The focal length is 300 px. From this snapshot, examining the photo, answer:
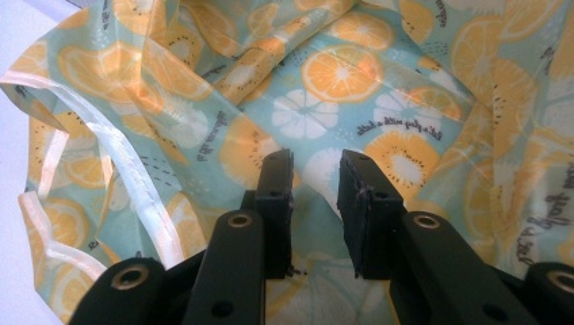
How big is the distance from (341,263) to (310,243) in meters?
0.016

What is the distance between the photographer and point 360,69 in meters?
0.199

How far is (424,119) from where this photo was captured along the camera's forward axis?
0.178 m

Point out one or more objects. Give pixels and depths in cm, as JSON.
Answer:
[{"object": "fabric bag", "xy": [168, 102], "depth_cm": 14.0}]

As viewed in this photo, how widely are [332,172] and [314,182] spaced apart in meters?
0.011

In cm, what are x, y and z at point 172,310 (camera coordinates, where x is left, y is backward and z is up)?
(2.3, -6.0, -3.1)

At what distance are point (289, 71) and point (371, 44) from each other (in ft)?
0.212

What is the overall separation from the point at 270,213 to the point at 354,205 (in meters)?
0.027

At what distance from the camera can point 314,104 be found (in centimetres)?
18.6

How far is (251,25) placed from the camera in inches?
8.37

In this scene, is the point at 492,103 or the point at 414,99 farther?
the point at 414,99

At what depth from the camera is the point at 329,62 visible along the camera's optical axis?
0.203m

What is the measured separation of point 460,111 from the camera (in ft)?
0.590

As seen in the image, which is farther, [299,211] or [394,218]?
[299,211]

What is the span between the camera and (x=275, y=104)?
0.187 meters

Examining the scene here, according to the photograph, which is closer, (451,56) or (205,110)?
(205,110)

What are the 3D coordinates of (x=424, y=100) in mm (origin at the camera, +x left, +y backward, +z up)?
(-87, -186, 39)

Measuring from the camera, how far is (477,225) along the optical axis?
134mm
